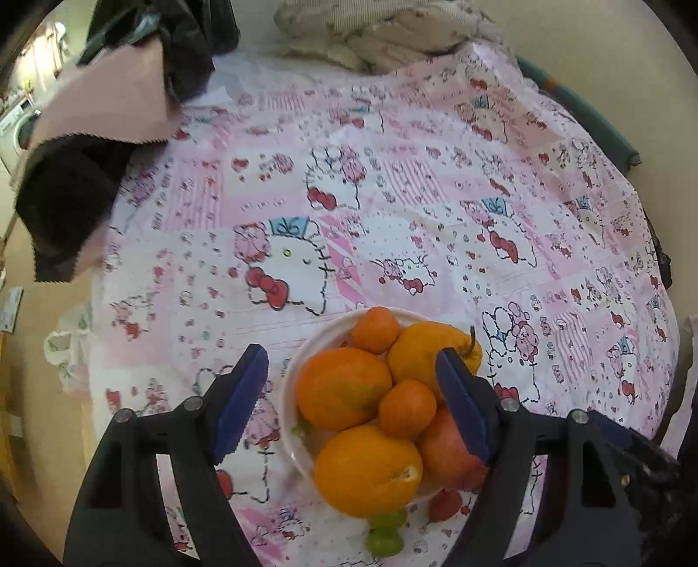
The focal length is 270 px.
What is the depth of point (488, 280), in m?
0.331
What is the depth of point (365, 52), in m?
0.627
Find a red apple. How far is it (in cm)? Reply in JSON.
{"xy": [449, 449], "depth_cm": 15.6}
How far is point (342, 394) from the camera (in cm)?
18.3
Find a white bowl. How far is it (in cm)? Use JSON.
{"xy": [288, 394], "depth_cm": 21.6}
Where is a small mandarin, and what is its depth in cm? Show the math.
Location: (374, 329)
Edges: (357, 320), (395, 341)
Size in the image = √((395 − 357)² + (341 − 320)²) = 43 px
Real size ≈ 3.9 cm
Depth = focal length × real size / size in the image = 270 × 3.9 / 43 = 24.5 cm
